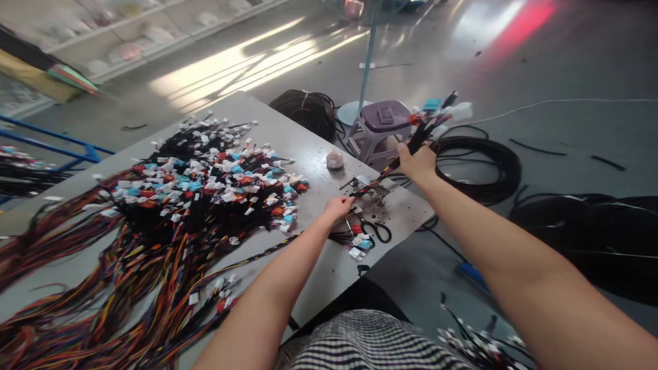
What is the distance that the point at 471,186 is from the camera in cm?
132.8

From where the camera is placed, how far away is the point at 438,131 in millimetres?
344

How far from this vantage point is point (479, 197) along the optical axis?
4.303ft

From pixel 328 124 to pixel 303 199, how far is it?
42.49 inches

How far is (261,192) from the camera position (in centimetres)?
55.3

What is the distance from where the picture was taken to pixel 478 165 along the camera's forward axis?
1.33m

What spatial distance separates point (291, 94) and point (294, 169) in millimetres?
1306

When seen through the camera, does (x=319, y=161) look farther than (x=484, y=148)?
No

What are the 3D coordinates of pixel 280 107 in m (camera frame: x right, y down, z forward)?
(-0.417, -1.061, 1.643)

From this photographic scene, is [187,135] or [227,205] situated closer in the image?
[227,205]

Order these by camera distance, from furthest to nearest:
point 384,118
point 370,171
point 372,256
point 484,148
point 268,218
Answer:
point 484,148 → point 384,118 → point 370,171 → point 268,218 → point 372,256

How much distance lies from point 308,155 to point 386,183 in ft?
1.11

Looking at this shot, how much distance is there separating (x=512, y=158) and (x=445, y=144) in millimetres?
511

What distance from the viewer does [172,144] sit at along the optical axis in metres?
0.67

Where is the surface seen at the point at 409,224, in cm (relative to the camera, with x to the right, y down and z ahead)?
(28.3, 16.4, 52.3)

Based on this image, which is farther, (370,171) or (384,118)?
(384,118)

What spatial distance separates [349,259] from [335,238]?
88mm

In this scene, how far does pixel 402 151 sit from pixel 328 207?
25.4cm

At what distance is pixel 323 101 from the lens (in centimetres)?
135.3

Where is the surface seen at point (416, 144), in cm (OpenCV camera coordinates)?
(20.9, -12.2, 35.6)

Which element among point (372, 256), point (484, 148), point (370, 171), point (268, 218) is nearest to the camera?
point (372, 256)

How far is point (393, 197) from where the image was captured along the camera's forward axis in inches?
22.11

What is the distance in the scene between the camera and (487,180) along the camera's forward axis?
129.1cm
